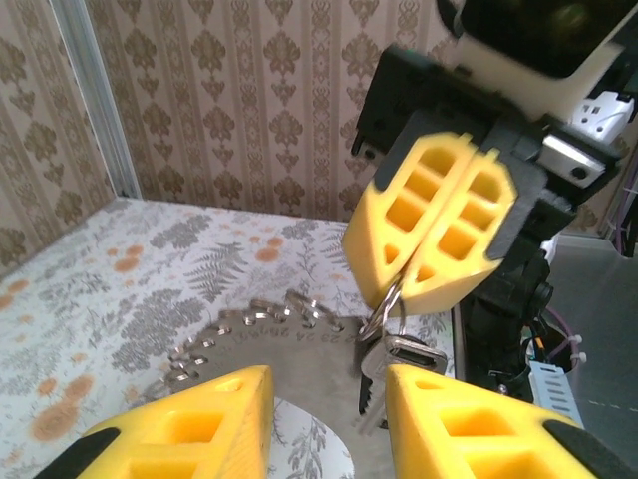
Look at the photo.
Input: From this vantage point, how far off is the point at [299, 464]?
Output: ~385 millimetres
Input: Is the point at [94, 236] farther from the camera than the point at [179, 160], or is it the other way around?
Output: The point at [179, 160]
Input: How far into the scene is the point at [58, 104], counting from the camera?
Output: ~729 millimetres
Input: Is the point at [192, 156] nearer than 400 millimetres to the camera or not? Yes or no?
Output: No
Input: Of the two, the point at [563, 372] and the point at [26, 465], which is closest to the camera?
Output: The point at [26, 465]
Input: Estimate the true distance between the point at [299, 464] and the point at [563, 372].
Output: ~339 millimetres
